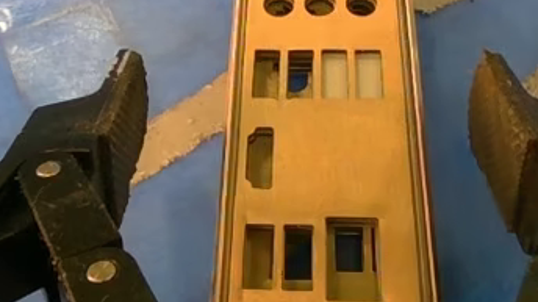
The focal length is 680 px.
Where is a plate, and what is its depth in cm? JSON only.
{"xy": [324, 171], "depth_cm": 16.0}
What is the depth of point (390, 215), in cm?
15.2
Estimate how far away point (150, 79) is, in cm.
19.8
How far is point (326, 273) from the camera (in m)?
0.147
